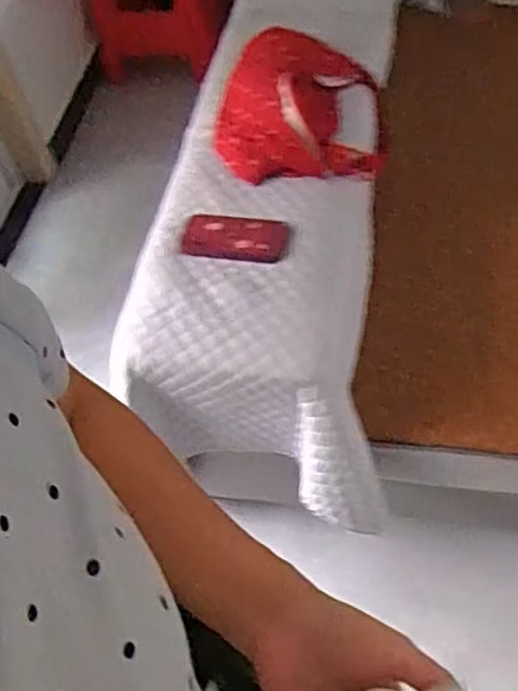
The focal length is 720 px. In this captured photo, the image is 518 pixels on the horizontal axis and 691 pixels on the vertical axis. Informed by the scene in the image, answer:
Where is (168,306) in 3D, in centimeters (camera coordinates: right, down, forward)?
(-12.9, -5.6, 102.4)

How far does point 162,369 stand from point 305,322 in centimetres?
21.2

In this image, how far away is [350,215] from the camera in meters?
1.119

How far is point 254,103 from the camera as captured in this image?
1.151 m

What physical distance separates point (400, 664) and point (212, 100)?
113.7 cm

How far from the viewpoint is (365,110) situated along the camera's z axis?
1277mm

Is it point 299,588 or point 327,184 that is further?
point 327,184

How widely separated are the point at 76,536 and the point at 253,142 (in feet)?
3.242

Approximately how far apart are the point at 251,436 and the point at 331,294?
26.1cm

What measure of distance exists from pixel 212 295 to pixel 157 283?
0.299ft

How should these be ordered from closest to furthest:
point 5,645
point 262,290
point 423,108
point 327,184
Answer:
1. point 5,645
2. point 262,290
3. point 327,184
4. point 423,108

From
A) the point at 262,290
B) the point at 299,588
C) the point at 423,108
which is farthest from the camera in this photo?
the point at 423,108

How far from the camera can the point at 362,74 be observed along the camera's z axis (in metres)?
1.246

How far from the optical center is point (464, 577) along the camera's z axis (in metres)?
1.291

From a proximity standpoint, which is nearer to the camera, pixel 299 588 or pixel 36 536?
pixel 36 536

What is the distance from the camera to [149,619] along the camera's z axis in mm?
267

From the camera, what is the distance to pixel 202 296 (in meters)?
1.018

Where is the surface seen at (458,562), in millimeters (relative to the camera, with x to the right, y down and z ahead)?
(359, 390, 1302)

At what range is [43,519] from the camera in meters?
0.252

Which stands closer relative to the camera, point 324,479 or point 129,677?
point 129,677

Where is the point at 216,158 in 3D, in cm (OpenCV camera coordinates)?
(-7.1, -31.1, 118.0)

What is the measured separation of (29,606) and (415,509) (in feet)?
3.900

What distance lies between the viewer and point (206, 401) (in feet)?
3.438
